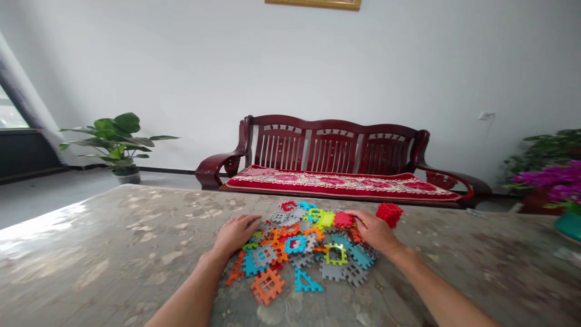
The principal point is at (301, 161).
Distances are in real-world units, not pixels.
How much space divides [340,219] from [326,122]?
3.851 feet

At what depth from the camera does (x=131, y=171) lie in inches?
59.23

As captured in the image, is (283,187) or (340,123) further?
(340,123)

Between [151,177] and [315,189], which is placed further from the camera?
[151,177]

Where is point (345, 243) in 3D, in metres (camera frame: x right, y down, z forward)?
(0.118, 0.290, 0.380)

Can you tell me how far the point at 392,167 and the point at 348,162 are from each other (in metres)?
0.450

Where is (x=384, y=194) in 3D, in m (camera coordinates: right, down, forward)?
(0.554, 0.292, 0.957)

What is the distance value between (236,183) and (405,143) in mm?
1574

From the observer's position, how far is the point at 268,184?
0.924 m

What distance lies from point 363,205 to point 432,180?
3.458ft

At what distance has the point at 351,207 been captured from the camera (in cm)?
58.1

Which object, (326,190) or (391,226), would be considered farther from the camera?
(326,190)

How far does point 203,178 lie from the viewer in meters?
0.864

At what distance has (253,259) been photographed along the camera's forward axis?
12.59 inches

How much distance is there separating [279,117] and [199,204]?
1100mm

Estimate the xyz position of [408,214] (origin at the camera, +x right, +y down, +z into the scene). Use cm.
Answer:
(42.6, 27.9, 57.2)

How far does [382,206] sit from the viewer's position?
0.481 metres

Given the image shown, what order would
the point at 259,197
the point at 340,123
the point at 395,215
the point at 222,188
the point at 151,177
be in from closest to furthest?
the point at 395,215 → the point at 259,197 → the point at 222,188 → the point at 340,123 → the point at 151,177

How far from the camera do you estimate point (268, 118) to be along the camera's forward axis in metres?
1.319

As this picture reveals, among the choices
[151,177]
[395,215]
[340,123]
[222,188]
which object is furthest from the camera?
[151,177]

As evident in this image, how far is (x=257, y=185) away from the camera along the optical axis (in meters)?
0.917

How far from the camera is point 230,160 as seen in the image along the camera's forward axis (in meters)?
1.081

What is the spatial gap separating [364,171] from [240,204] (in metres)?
1.208
